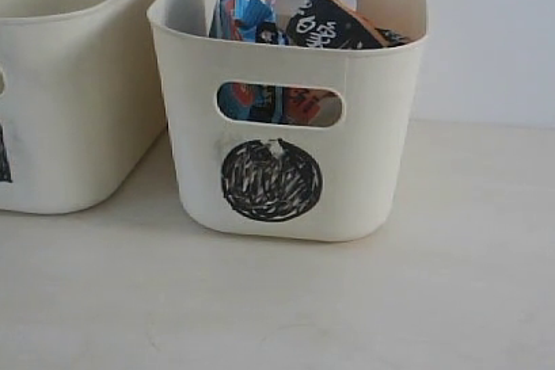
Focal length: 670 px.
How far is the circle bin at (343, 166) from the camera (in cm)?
42.7
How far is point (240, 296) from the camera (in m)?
0.42
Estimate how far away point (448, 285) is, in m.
0.45
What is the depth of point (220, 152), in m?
0.43
